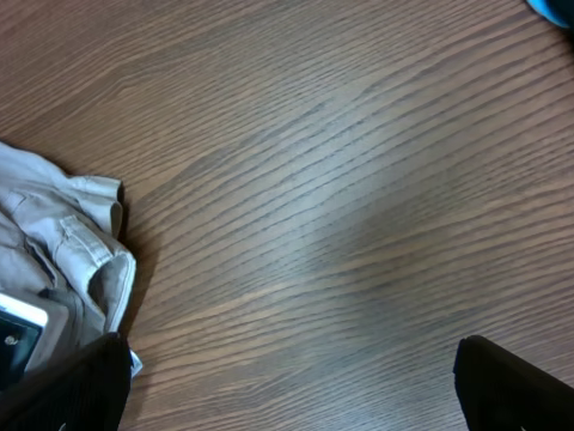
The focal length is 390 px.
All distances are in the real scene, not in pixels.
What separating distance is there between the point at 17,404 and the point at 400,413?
0.310m

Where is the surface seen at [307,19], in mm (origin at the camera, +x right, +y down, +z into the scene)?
(17, -154, 304)

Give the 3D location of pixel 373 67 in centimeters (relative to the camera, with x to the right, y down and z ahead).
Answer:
(6.7, -11.4, 29.8)

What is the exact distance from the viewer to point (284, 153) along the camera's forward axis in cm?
31.3

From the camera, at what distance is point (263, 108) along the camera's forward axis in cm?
31.4

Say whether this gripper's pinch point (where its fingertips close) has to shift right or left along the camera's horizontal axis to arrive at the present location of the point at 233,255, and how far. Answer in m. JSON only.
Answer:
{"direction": "left", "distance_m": 0.045}

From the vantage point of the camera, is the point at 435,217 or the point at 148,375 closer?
the point at 435,217

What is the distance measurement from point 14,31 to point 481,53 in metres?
0.397

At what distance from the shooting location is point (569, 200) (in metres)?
0.280

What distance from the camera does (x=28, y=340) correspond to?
0.774ft

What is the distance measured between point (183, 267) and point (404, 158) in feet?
0.666

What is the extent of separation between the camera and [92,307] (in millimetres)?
297

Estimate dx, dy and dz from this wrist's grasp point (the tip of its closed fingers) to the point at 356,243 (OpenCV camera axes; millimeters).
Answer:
(55, -12, 213)

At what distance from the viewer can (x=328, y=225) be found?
31.1 cm

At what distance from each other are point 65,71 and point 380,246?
311 millimetres

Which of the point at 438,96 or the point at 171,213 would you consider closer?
the point at 438,96

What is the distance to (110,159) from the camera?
1.113 feet

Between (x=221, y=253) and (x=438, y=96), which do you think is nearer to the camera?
(x=438, y=96)

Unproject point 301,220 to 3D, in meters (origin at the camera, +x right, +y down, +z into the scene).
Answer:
(0.012, 0.004, 0.314)

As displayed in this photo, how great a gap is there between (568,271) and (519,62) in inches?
6.22

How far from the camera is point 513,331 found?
29.1 centimetres

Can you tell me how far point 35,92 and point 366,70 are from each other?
0.292 meters

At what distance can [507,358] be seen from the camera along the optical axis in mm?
77

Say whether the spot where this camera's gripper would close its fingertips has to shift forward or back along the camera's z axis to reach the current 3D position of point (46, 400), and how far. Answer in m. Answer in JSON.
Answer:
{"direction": "back", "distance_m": 0.030}

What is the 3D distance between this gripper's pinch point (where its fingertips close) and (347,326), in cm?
22.9
